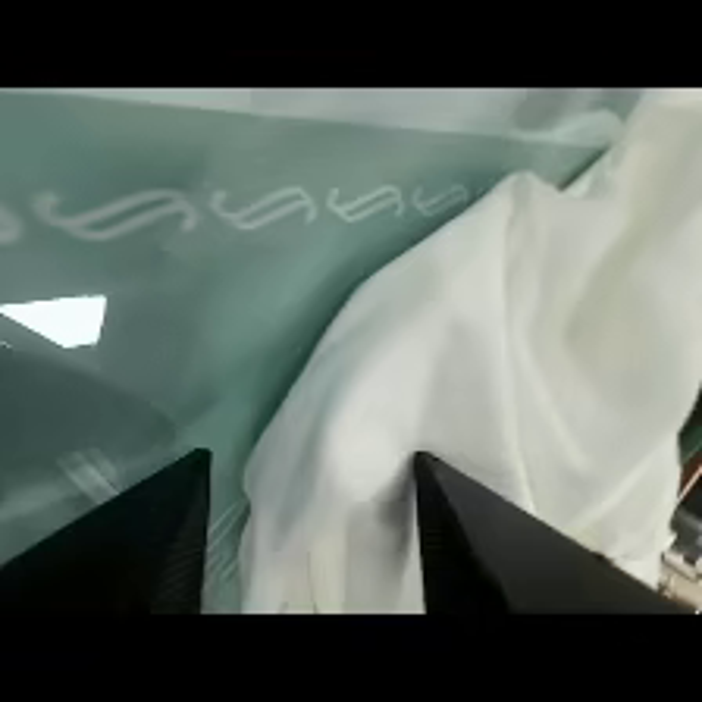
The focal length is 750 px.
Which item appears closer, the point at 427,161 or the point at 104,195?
the point at 104,195

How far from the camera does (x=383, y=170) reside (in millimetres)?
183

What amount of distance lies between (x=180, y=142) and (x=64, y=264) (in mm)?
30

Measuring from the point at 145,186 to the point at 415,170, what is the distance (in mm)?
83

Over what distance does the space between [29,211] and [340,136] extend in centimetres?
7.2

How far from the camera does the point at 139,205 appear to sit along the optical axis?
0.438ft

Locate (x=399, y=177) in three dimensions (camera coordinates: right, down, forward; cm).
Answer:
(1.8, -4.7, 18.9)

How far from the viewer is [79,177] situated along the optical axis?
12.2 centimetres

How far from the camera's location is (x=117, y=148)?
0.124 metres

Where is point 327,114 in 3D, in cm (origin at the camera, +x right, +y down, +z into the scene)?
(0.0, -5.2, 15.7)

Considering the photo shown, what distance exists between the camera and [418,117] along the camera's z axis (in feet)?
0.597

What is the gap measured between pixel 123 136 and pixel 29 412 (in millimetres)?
53

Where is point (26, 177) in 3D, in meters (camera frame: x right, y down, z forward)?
(-0.046, -0.028, 0.115)

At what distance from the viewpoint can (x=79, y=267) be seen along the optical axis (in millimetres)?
130

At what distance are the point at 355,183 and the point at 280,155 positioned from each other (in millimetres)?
28

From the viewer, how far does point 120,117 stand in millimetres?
121

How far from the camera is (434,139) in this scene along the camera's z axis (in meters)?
0.191

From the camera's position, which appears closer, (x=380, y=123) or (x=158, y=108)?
(x=158, y=108)

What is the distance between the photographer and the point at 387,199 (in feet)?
0.621
